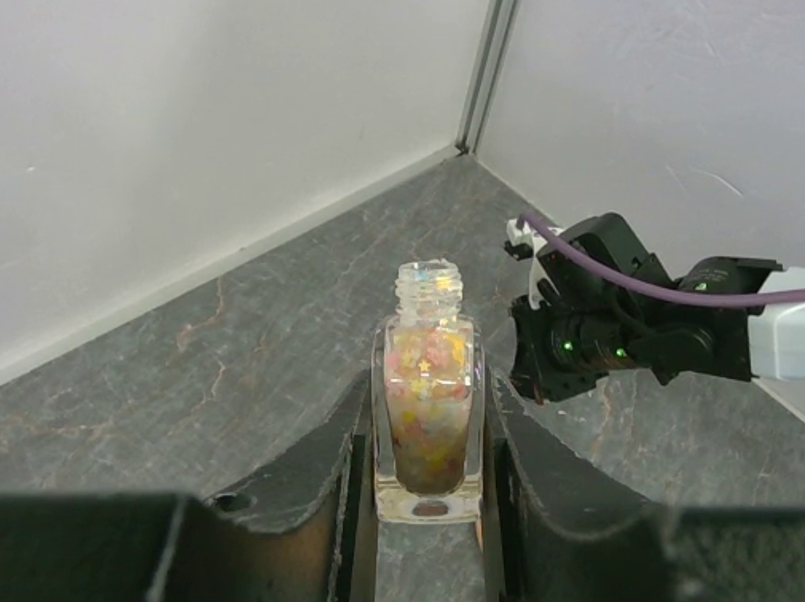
true width of the small polish bottle at pixel (426, 354) (cm)	2.0
depth to the small polish bottle at pixel (426, 354) (cm)	11.1
the small polish bottle at pixel (426, 354) actual length (cm)	4.9
